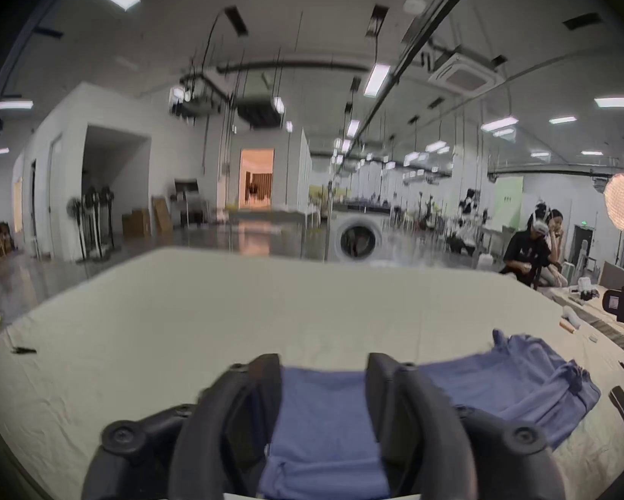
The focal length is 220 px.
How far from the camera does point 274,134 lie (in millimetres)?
6200

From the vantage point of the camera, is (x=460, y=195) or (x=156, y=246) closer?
(x=156, y=246)

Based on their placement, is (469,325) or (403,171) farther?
(403,171)

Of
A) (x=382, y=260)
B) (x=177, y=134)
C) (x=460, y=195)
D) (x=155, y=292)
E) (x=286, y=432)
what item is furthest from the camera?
(x=460, y=195)

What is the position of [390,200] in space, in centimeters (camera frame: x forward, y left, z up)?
(762.5, -295.0, 191.1)

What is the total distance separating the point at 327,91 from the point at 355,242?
7.681 metres

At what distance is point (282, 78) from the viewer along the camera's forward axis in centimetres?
585.0

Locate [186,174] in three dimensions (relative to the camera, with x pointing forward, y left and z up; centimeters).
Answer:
(529.7, 361.5, 219.2)

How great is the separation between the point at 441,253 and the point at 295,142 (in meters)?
5.283

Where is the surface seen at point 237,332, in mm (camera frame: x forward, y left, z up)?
(409, 156, -170)

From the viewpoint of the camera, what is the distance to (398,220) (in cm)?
772.7

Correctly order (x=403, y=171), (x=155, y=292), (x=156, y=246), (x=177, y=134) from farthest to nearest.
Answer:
(x=403, y=171)
(x=177, y=134)
(x=156, y=246)
(x=155, y=292)

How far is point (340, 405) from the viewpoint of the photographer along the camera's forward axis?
0.825 ft

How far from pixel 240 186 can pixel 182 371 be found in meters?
7.121

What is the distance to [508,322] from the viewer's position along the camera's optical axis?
44.1 cm

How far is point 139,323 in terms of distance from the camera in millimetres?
370

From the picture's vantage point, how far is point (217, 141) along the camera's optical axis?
18.302ft

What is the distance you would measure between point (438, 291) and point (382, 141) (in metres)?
8.647

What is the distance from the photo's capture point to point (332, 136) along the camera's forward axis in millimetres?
7860

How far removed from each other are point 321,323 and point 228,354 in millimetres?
216

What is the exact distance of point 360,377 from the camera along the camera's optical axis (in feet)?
1.001

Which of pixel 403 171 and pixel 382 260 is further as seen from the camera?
pixel 403 171

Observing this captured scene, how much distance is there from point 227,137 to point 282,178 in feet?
7.438
